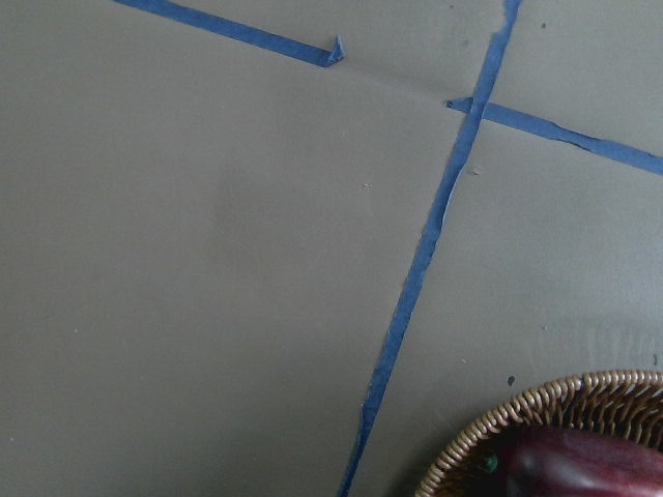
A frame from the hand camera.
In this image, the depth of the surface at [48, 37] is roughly 30.3 cm.
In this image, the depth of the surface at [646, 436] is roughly 25.9 cm.
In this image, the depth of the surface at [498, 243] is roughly 28.3 cm.
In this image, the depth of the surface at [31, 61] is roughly 30.3 cm.
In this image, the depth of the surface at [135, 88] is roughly 29.9 cm.
